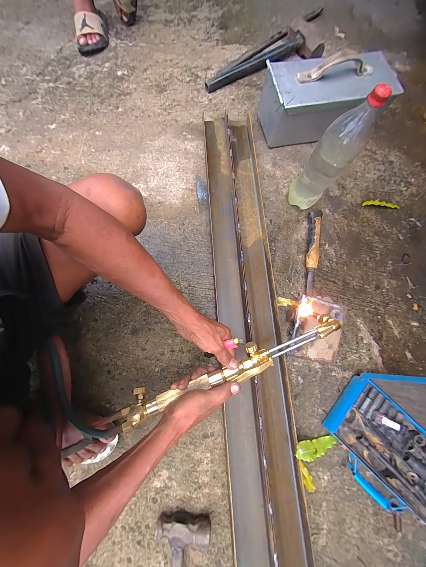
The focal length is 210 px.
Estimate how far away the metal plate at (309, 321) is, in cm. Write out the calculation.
Edge pixels: (324, 297), (311, 360)
Physical span ~ 16.0 cm
Span in the image = sqrt((324 - 311)**2 + (360 - 297)**2) = 64 px
Depth = focal length * physical span / span in the image = 210 * 16.0 / 64 = 52.5 cm
